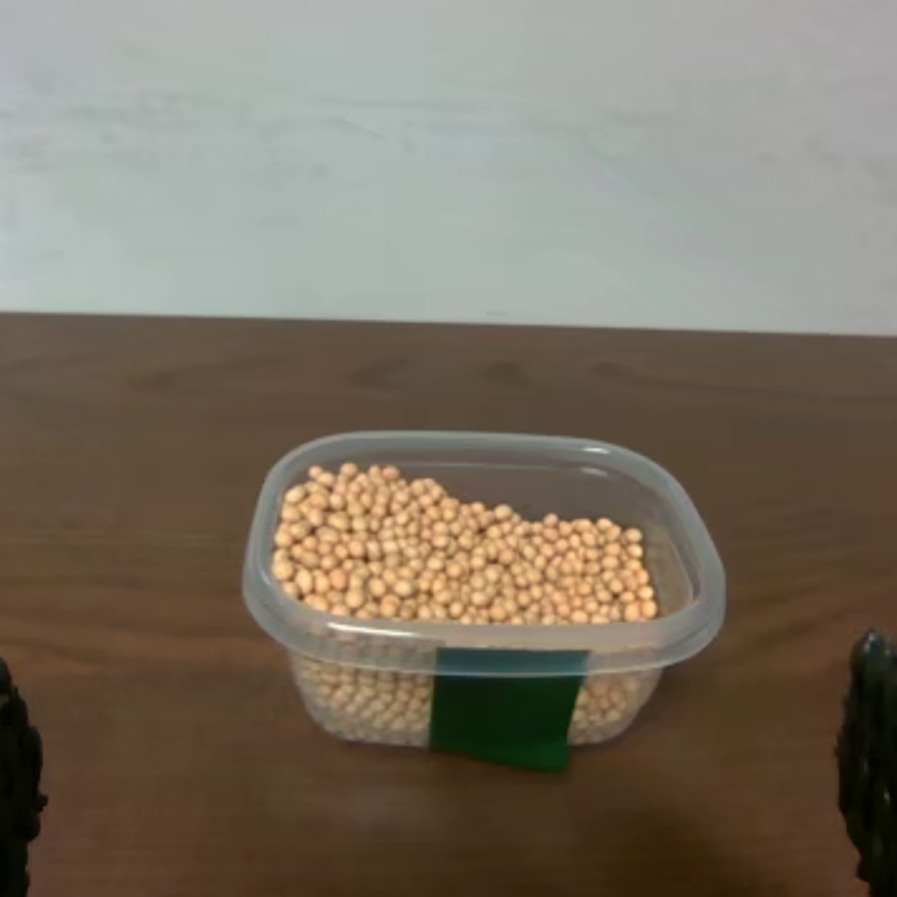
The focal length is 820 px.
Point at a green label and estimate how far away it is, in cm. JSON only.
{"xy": [502, 716], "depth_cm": 27.1}
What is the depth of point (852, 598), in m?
0.371
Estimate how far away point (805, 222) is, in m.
0.607
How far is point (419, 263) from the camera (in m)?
0.602
